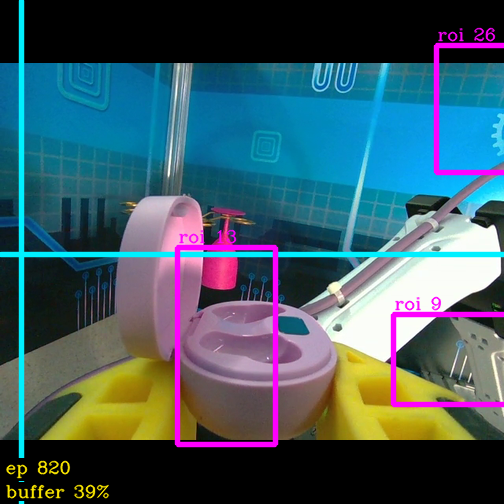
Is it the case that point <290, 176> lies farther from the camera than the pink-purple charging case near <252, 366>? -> Yes
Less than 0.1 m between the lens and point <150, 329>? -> Yes
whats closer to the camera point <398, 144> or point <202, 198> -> Point <398, 144>
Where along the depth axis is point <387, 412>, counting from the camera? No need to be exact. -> 0.06 m
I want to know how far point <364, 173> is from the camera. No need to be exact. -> 0.71 m
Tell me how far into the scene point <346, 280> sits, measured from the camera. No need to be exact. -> 0.22 m
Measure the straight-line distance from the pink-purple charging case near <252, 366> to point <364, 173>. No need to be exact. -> 0.73 m
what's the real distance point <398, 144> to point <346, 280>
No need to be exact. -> 0.59 m
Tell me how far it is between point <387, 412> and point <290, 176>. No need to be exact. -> 0.75 m
